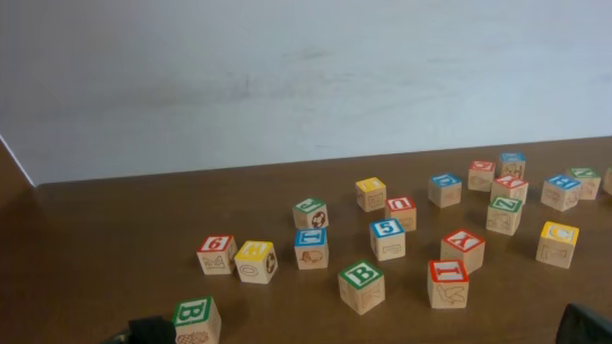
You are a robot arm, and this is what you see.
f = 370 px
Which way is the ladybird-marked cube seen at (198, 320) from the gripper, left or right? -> I'd say left.
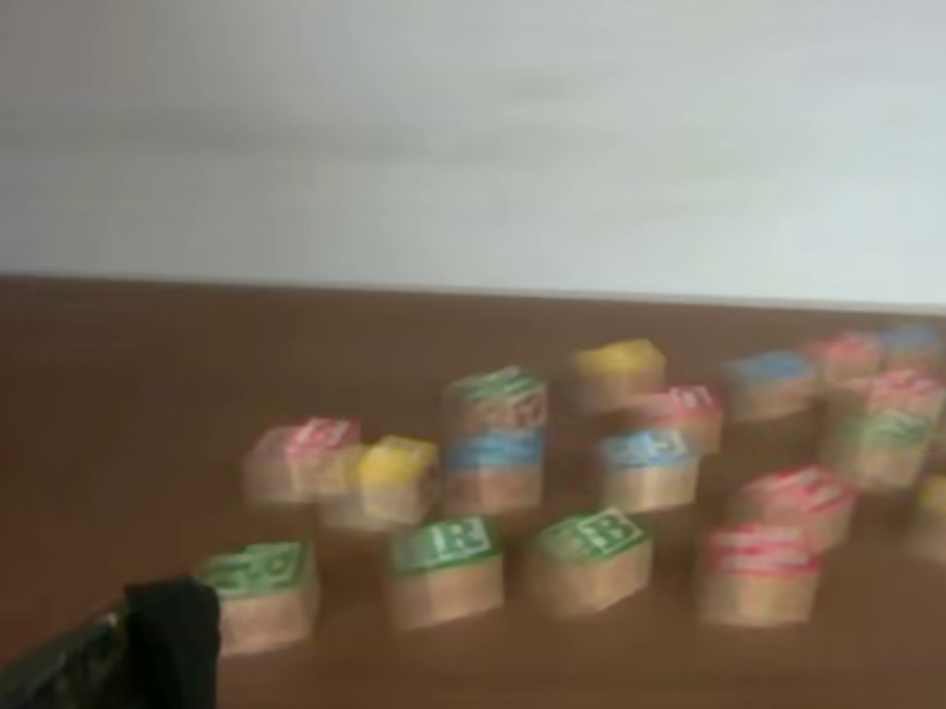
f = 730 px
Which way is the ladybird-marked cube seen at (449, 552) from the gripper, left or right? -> I'd say left.
